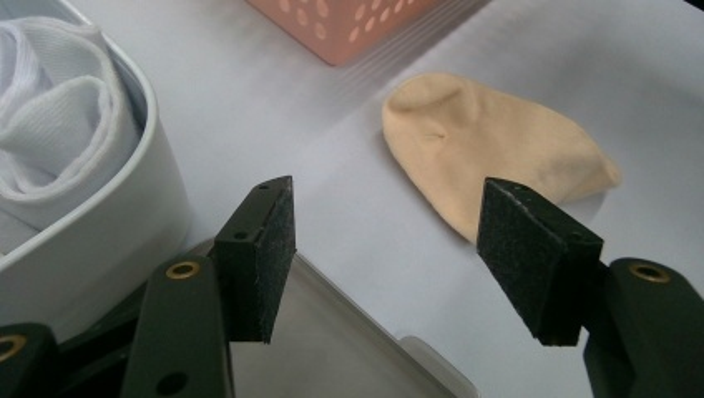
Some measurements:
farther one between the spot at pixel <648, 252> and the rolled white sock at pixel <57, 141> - The spot at pixel <648, 252>
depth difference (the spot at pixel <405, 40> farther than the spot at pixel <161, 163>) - 13.9 cm
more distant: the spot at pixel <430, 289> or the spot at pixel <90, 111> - The spot at pixel <430, 289>
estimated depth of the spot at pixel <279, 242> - 9.1 cm
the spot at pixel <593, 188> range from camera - 19.8 cm
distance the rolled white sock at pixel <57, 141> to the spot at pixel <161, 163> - 3.0 cm
